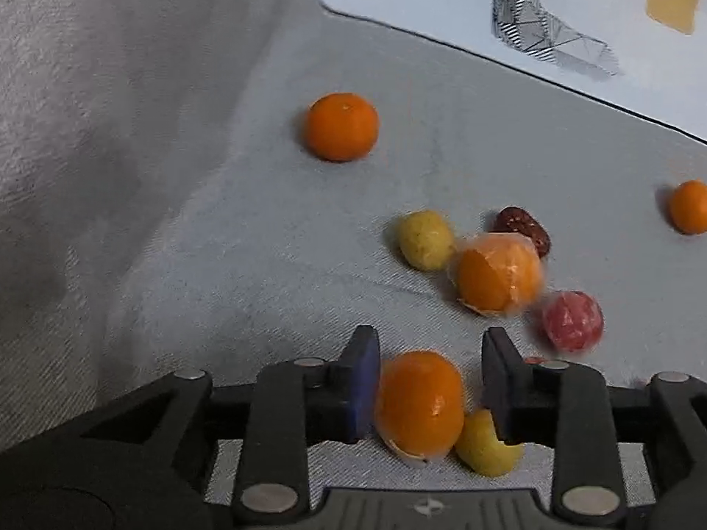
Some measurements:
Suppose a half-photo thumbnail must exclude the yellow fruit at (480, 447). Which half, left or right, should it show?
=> left
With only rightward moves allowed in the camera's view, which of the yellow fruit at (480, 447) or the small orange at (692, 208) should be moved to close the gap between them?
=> the yellow fruit
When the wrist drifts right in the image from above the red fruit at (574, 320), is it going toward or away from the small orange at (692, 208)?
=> toward
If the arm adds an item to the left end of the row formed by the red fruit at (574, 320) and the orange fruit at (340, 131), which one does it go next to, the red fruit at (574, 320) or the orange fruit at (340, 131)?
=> the orange fruit
